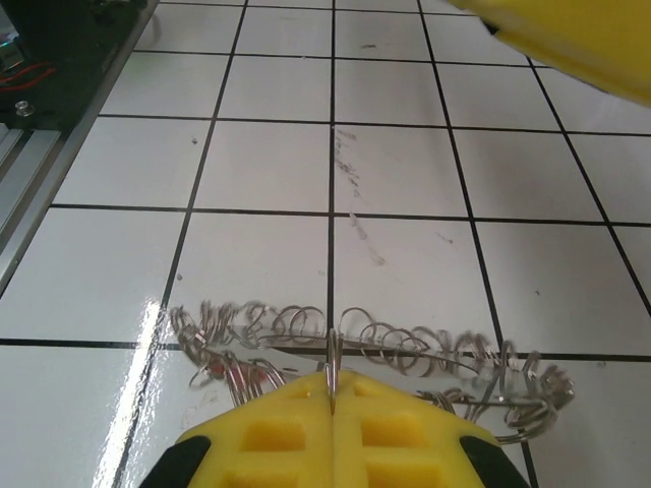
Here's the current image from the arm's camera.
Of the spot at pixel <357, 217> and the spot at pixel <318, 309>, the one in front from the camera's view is the spot at pixel <318, 309>.
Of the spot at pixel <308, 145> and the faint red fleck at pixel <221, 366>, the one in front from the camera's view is the faint red fleck at pixel <221, 366>.
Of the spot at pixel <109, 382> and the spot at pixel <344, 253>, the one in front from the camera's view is the spot at pixel <109, 382>.
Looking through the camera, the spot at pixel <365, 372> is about 0.221 meters away.
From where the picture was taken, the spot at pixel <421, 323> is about 0.239 meters away.
